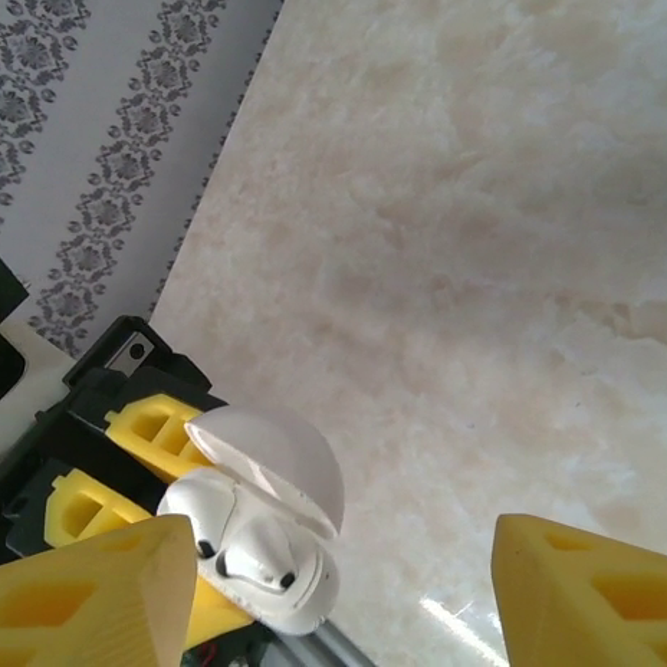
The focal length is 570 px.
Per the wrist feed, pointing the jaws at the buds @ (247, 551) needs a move down.
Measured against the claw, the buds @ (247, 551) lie left.
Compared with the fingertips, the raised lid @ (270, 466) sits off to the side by 15 millimeters to the left.
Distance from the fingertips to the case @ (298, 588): 35 millimeters.
